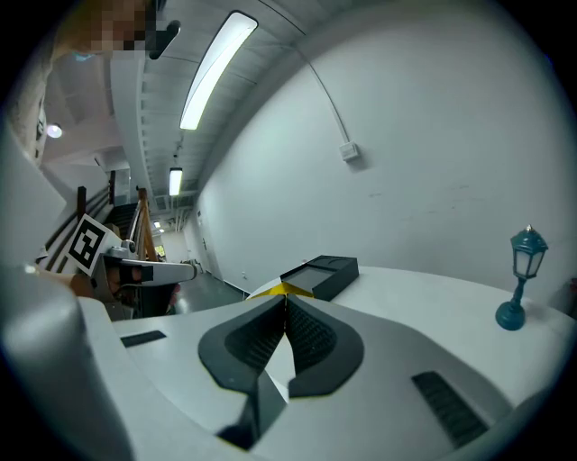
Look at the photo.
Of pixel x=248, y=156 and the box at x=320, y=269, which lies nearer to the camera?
From the camera's viewpoint, the closer of pixel x=248, y=156 and the box at x=320, y=269 is the box at x=320, y=269.
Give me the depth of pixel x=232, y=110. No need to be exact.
The distance from the camera to pixel x=232, y=110 comes out to 55 inches.
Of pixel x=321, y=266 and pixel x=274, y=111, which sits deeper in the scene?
In terms of distance to the camera, between pixel x=321, y=266 and pixel x=274, y=111 the larger belongs to pixel x=274, y=111.
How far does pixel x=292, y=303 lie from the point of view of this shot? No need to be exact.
Along the camera's viewing axis, pixel x=292, y=303 is 3 inches out.
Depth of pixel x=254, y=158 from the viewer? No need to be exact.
The image puts pixel x=254, y=158 at a depth of 50 inches.
